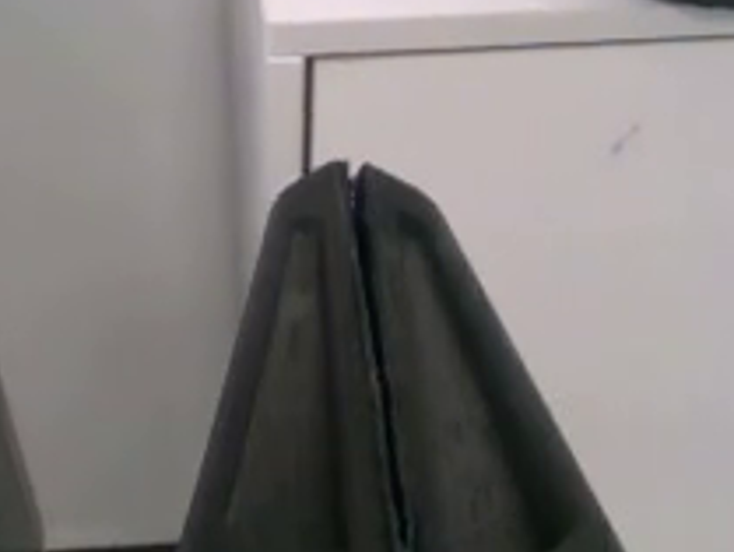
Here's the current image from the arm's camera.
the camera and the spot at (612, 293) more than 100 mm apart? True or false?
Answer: true
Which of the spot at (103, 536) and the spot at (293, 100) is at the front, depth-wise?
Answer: the spot at (293, 100)
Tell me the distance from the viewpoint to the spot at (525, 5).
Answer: 246 mm
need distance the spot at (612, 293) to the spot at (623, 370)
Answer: 36 mm
